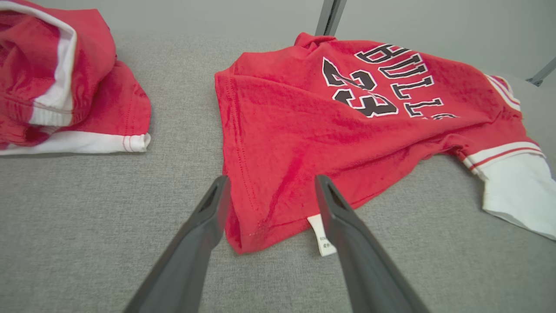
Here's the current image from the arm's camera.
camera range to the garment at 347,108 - 21 cm
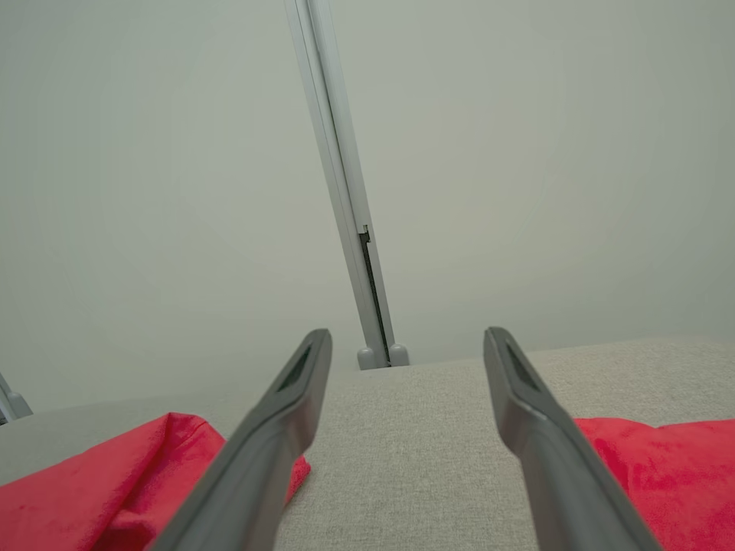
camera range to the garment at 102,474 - 26 cm
